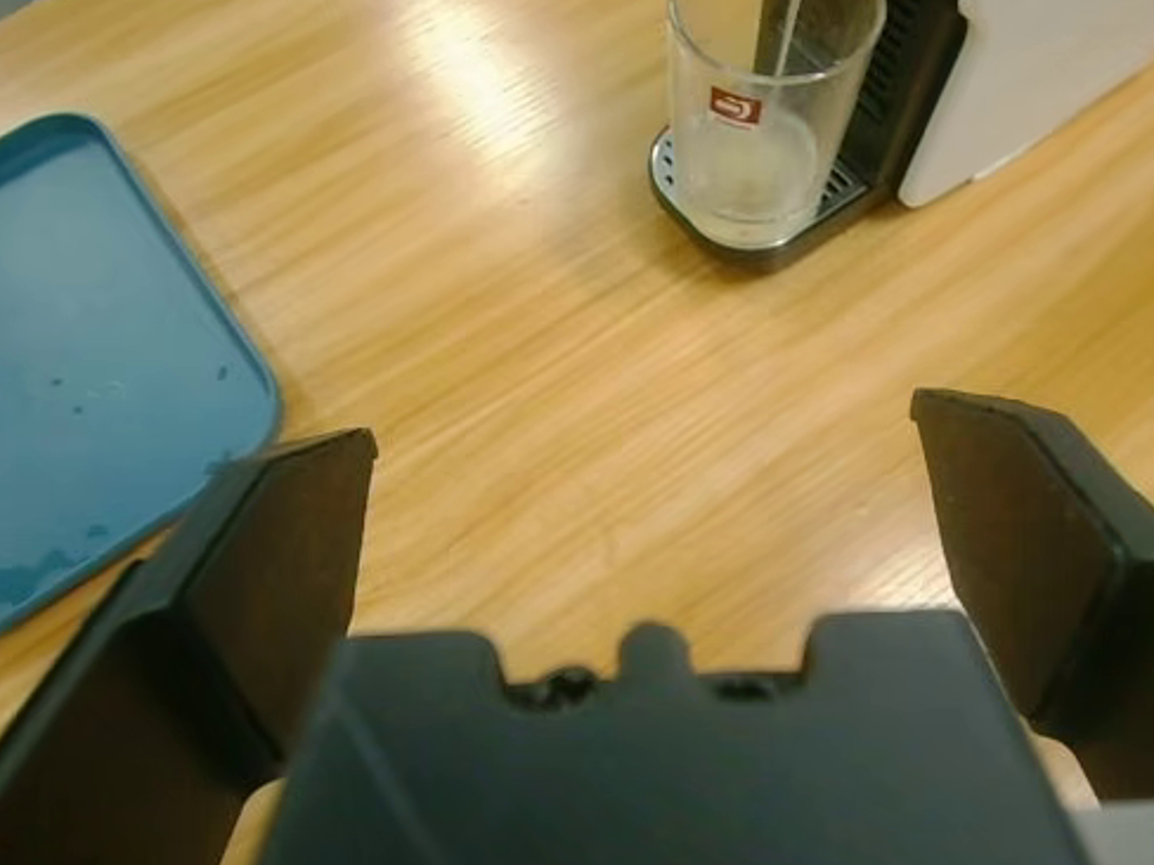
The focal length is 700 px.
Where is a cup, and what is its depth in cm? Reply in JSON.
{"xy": [776, 10], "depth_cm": 27.2}
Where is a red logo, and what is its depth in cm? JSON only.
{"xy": [734, 107], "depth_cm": 23.8}
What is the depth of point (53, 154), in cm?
35.0
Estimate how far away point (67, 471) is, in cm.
29.5
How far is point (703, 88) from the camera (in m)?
0.237
